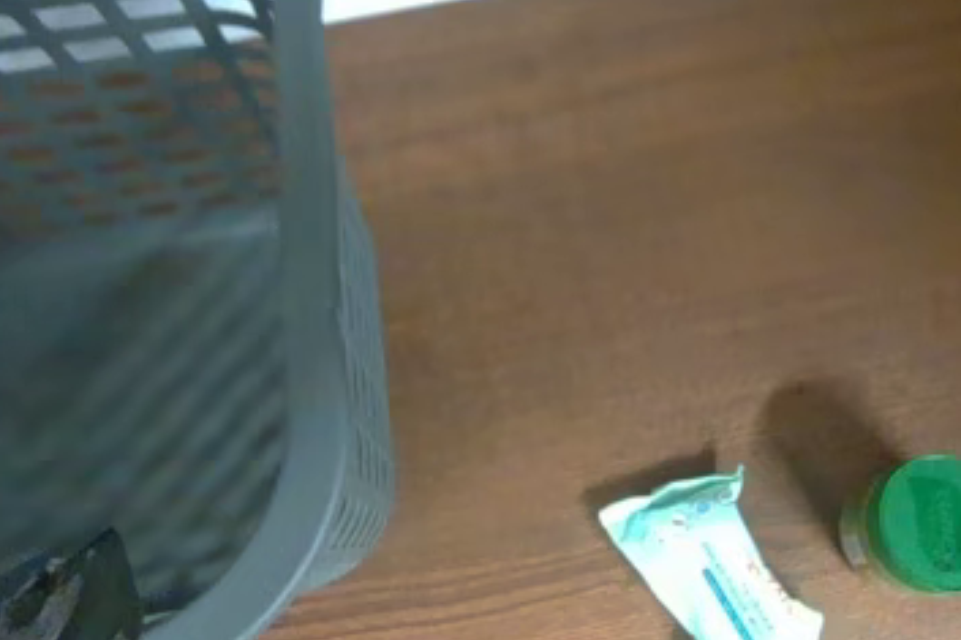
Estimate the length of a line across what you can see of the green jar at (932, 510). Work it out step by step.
Actual size: about 6.8 cm
Endpoints: (907, 586), (951, 455)
Size in the image = sqrt((951 - 907)^2 + (586 - 455)^2) = 138 px
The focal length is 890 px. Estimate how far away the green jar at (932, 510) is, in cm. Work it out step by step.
Depth = focal length * actual size / size in the image = 890 * 6.8 / 138 = 43.9 cm
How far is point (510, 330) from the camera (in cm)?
55.6
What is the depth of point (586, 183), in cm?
59.3
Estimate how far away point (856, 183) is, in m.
0.590
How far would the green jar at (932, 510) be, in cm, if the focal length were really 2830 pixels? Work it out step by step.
Depth = focal length * actual size / size in the image = 2830 * 6.8 / 138 = 139.4 cm
